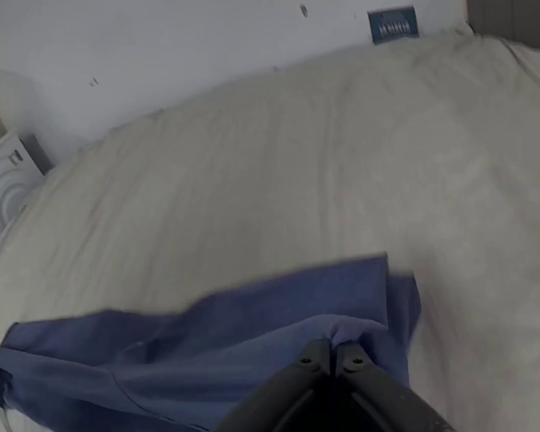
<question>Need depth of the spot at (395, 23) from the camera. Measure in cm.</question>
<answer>85.0</answer>
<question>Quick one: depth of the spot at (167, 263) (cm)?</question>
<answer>36.4</answer>
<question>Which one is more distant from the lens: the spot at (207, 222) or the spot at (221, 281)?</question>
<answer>spot at (207, 222)</answer>
